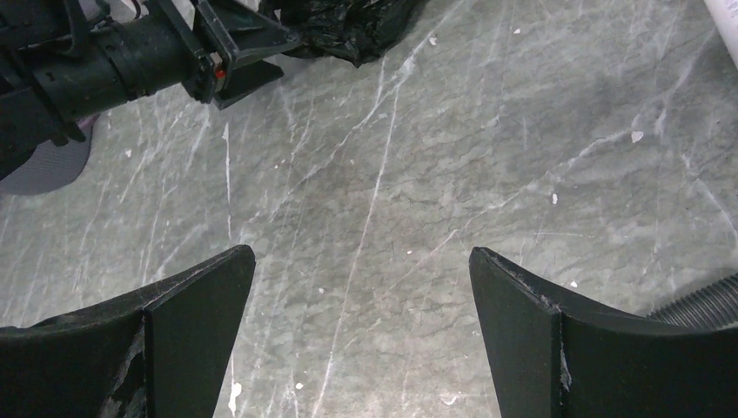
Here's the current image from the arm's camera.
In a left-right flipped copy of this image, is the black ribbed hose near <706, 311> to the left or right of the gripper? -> left
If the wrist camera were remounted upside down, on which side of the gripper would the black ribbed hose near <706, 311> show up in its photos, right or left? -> left
